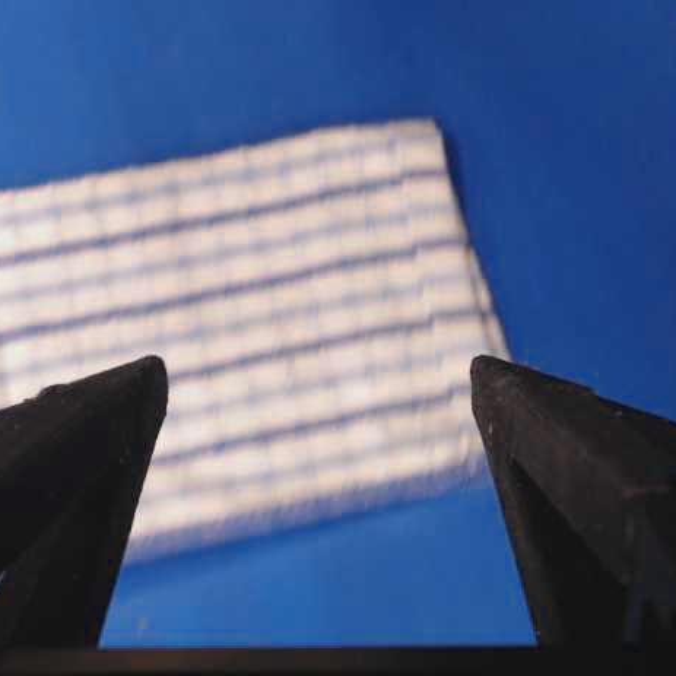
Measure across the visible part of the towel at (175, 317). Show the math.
Actual size ≈ 13.4 cm
Endpoints: (147, 167), (217, 541)
Apparent size = √((217 − 147)² + (541 − 167)²) = 380 px
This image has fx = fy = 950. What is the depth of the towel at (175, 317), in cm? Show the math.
Distance from the camera = focal length × actual size ÷ apparent size = 950 × 13.4 ÷ 380 = 33.5 cm
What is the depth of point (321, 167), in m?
0.343
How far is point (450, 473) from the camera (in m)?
0.312
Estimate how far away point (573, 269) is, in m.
0.339
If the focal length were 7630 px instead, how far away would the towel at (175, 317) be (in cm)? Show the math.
Distance from the camera = focal length × actual size ÷ apparent size = 7630 × 13.4 ÷ 380 = 269.1 cm
